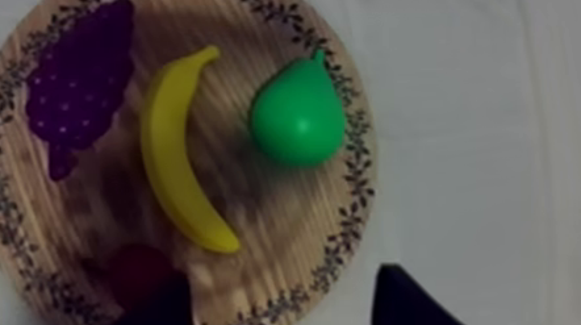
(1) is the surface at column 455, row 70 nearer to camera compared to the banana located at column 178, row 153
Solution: No
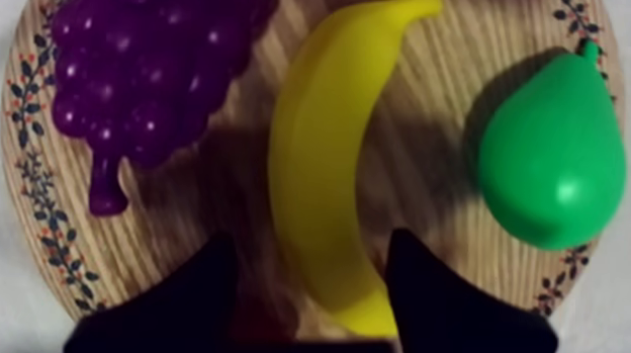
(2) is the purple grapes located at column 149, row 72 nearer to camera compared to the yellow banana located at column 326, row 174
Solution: Yes
